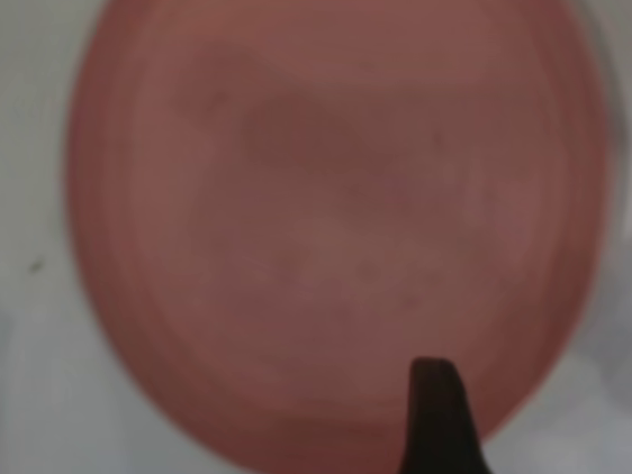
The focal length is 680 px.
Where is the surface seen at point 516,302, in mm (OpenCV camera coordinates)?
(63, 21, 218)

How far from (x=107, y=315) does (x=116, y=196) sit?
5.4 centimetres

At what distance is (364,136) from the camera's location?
0.778 ft

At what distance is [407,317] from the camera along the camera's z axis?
0.772 ft

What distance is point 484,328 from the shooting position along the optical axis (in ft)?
0.733

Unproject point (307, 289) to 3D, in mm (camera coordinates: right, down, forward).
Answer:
(-3, 19, 253)

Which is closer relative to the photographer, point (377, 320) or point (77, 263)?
point (377, 320)

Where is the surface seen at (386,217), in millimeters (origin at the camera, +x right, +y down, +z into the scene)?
(24, -7, 236)

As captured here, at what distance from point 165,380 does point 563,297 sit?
16.5 centimetres

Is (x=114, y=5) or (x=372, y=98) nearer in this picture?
(x=372, y=98)

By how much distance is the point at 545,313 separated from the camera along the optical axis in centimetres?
21.4

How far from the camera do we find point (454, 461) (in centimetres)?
9.2

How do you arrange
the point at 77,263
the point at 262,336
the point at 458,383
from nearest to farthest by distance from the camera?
the point at 458,383 → the point at 262,336 → the point at 77,263

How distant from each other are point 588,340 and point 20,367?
26.0 centimetres

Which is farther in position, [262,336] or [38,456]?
[38,456]

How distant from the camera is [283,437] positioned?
0.264 meters

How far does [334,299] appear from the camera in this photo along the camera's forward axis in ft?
0.813

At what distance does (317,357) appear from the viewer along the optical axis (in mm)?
253

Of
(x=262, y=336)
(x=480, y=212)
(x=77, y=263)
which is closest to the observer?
(x=480, y=212)

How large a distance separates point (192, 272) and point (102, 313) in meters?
0.055

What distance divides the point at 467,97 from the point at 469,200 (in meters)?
0.033

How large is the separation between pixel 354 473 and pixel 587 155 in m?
0.136

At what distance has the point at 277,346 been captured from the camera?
26.1cm
